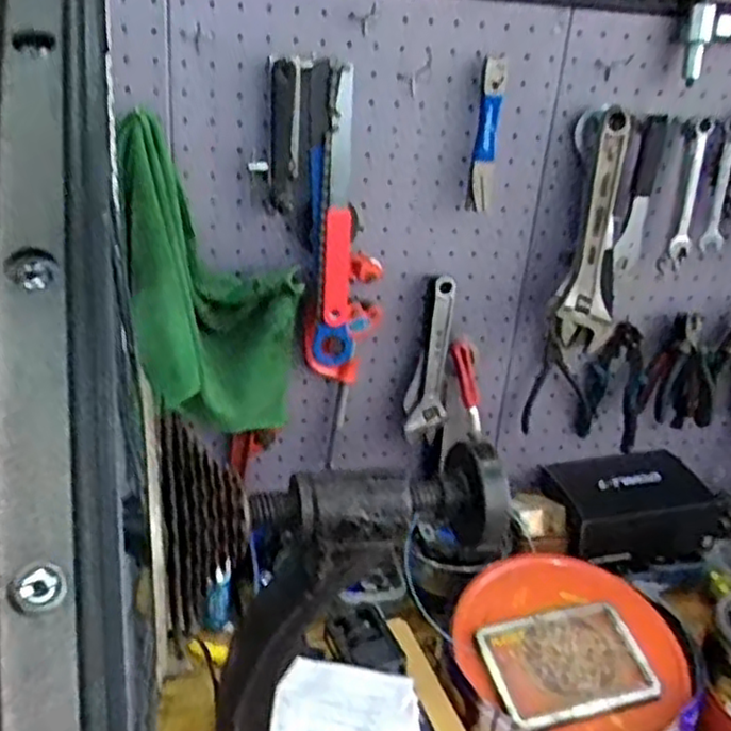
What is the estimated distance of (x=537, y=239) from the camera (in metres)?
1.006

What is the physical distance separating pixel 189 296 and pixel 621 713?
67.4cm

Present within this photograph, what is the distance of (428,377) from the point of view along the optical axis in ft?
3.384

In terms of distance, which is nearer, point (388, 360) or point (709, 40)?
point (709, 40)

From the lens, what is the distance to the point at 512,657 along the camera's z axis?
90.0 cm

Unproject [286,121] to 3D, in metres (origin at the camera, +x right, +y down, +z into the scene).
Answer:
(-0.087, -0.269, 0.856)

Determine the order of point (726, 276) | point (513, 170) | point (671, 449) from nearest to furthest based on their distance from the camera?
point (513, 170) < point (726, 276) < point (671, 449)

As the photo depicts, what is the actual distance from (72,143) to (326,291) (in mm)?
320

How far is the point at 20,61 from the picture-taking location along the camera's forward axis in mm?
802

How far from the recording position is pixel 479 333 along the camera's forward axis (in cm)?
104.7

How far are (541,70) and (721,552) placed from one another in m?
0.739

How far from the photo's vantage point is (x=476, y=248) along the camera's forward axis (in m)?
0.982

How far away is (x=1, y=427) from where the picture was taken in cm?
12.4

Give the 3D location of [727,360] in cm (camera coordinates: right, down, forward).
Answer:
(52.3, -0.8, 112.8)

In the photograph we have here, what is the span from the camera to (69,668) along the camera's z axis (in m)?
0.123

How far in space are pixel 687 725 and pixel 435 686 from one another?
0.925ft

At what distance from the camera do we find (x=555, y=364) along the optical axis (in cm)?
109.4

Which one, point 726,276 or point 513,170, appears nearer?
point 513,170

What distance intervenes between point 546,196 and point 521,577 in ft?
1.581

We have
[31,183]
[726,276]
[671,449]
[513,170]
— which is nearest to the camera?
[31,183]

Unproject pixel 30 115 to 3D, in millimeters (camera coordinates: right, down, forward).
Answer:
(-356, -266, 820)

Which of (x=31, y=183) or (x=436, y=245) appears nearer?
(x=31, y=183)

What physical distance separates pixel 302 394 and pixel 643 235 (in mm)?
486
